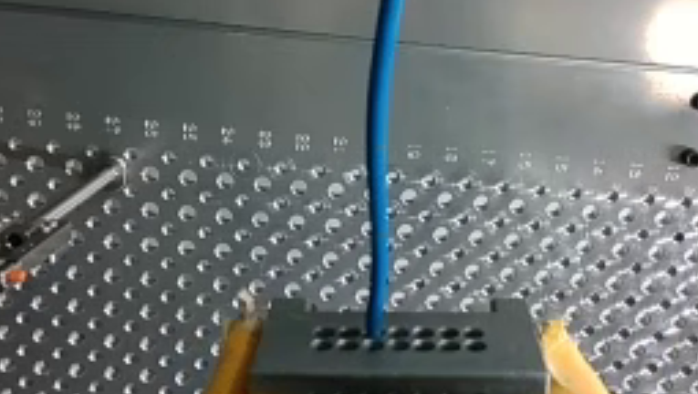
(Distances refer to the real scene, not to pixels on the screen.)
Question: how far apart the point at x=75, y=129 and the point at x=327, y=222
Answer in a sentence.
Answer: I'd say 14.1 cm.

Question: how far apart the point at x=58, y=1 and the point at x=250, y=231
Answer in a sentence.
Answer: I'd say 15.0 cm.

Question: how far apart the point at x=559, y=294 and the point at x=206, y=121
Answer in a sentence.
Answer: I'd say 21.7 cm.

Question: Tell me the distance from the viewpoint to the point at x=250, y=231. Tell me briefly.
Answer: About 45.5 cm from the camera.

